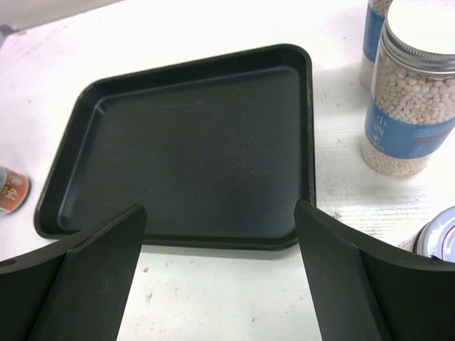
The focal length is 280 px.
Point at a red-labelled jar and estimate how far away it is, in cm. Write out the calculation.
Position in the image: (15, 184)
Opposite edges: (14, 171), (14, 210)
Size in the image = 210 - 171 = 39 px
Real size: about 5.6 cm
Depth = focal length * real size / size in the image = 280 * 5.6 / 39 = 40.2 cm
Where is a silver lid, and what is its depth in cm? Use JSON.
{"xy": [419, 26], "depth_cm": 13.9}
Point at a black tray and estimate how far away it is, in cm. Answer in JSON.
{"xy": [204, 141], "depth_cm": 33.7}
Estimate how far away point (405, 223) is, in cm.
23.4
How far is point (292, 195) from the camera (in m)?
0.28
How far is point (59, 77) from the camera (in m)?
0.51
